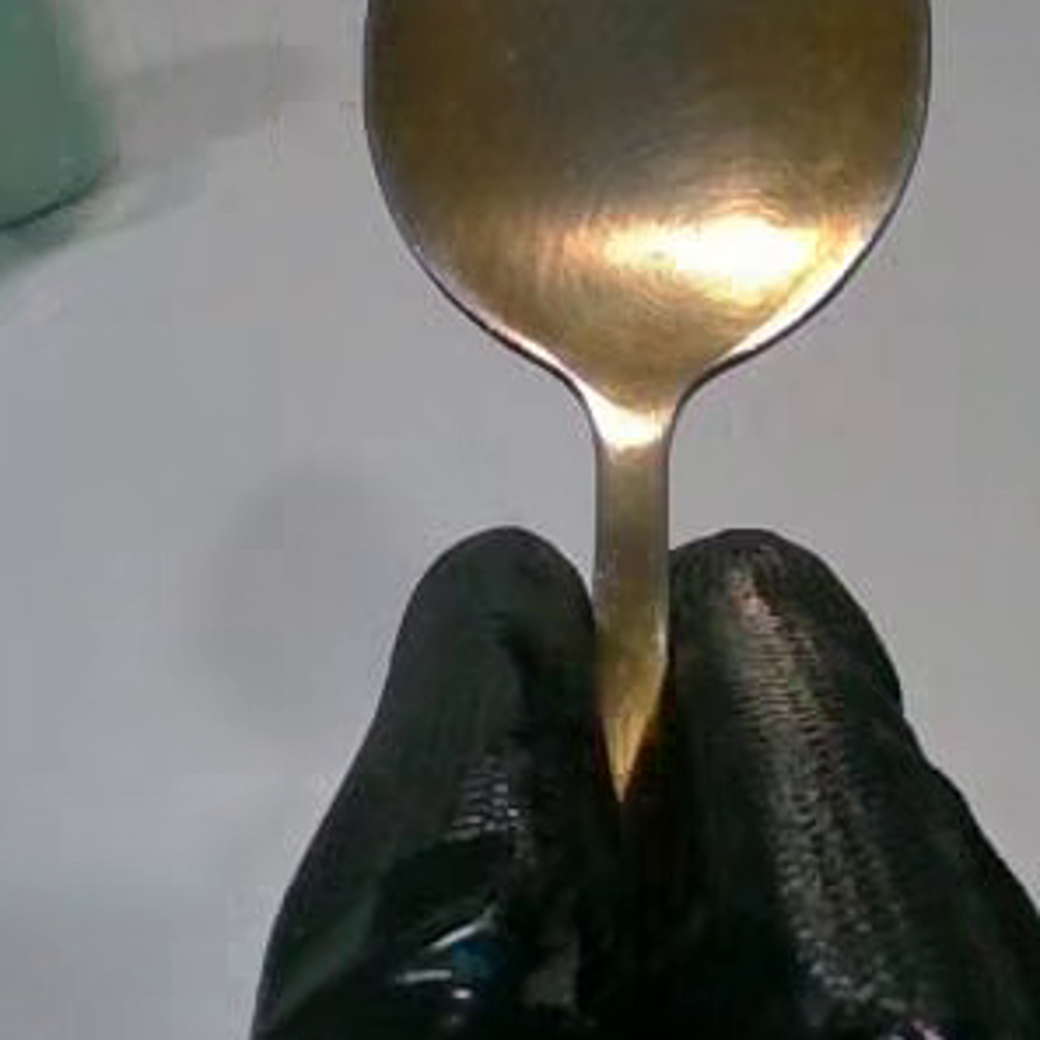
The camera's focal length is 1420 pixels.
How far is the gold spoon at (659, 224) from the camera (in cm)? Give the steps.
Physical size: about 3.9 cm
Opposite edges: (397, 224), (887, 224)
Size in pixels = 887 - 397 = 490 px
Distance from the camera = focal length * physical size / size in pixels = 1420 * 3.9 / 490 = 11.3 cm
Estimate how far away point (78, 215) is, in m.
0.412
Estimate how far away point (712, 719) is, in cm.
7.9
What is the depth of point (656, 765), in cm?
8.4
